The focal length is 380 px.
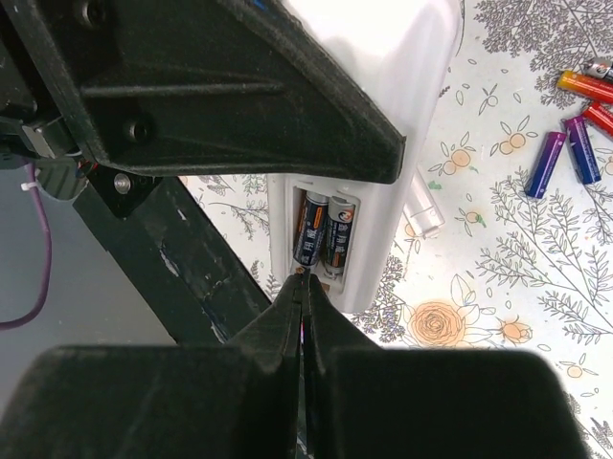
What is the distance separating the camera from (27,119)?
0.316 feet

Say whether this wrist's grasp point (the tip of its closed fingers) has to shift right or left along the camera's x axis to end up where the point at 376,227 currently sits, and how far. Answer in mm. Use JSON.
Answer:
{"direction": "right", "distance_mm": 24}

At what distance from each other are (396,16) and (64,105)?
0.082m

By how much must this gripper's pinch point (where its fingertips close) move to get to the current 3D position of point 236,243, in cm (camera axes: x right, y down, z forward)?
(-6.2, -1.0, 19.0)

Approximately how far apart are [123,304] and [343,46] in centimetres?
39.7

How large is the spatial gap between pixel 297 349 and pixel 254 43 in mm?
67

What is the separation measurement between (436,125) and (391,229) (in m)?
0.168

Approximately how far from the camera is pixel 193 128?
10.5 centimetres

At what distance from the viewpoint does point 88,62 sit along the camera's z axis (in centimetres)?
8.8

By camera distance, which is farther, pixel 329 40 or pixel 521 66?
pixel 521 66

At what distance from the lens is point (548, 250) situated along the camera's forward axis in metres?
0.256

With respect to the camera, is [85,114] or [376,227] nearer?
[85,114]

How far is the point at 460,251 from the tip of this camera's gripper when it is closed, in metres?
0.171

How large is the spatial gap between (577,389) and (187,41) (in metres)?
0.326

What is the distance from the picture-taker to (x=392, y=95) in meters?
0.088

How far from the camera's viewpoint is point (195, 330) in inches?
14.78

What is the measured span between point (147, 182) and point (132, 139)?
271 mm

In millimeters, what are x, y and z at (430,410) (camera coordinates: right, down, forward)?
(10, 15, 31)

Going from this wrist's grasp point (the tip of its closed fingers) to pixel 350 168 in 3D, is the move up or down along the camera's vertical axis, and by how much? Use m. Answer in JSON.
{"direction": "up", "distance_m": 0.036}

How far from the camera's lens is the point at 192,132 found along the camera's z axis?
10.6 centimetres

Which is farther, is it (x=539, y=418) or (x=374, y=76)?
(x=374, y=76)

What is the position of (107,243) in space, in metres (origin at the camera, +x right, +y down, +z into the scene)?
(-0.209, 0.010, 0.393)

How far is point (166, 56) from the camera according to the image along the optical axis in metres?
0.091

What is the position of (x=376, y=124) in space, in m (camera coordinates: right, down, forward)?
(0.016, -0.026, 0.088)

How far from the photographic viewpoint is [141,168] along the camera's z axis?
10.5cm

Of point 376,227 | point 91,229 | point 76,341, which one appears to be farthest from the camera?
point 76,341

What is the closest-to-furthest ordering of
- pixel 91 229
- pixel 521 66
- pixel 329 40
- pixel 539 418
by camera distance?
pixel 539 418 < pixel 329 40 < pixel 521 66 < pixel 91 229
